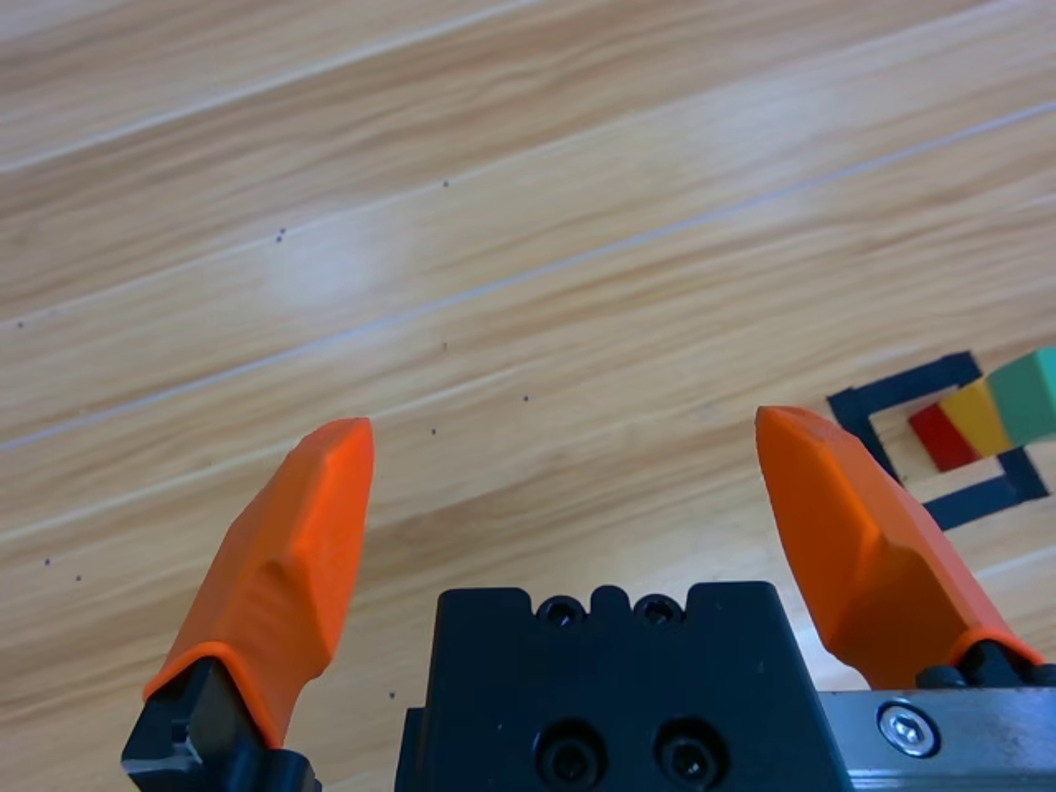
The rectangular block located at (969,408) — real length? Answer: 4 centimeters
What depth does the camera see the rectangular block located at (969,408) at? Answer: 36 centimeters
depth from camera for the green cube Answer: 32 centimeters
